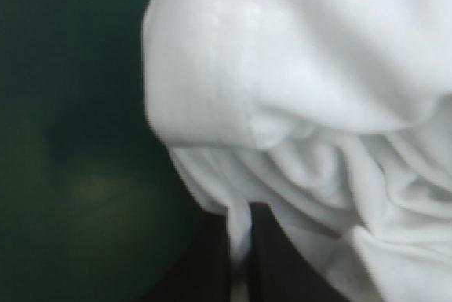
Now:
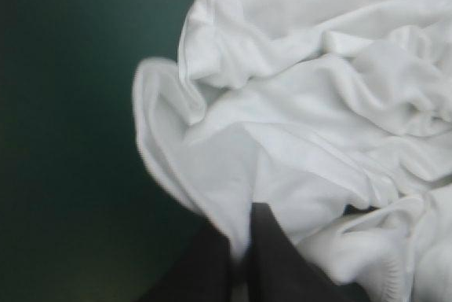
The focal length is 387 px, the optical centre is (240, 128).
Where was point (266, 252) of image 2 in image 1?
on the gripper
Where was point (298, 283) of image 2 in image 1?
on the gripper
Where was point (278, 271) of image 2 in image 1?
on the gripper
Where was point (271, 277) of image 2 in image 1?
on the gripper
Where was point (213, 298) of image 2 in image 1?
on the gripper
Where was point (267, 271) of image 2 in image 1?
on the gripper
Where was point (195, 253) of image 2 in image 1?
on the gripper
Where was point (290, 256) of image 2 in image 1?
on the gripper
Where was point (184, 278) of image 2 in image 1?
on the gripper
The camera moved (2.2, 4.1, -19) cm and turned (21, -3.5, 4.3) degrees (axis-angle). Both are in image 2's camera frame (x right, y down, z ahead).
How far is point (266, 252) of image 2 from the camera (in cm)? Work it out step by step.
In image 1: it moves with the camera, so can't triangulate
Depth by eye ≈ 8.7 cm
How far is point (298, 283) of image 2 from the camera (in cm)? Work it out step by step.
In image 1: it moves with the camera, so can't triangulate
Depth by eye ≈ 7.5 cm
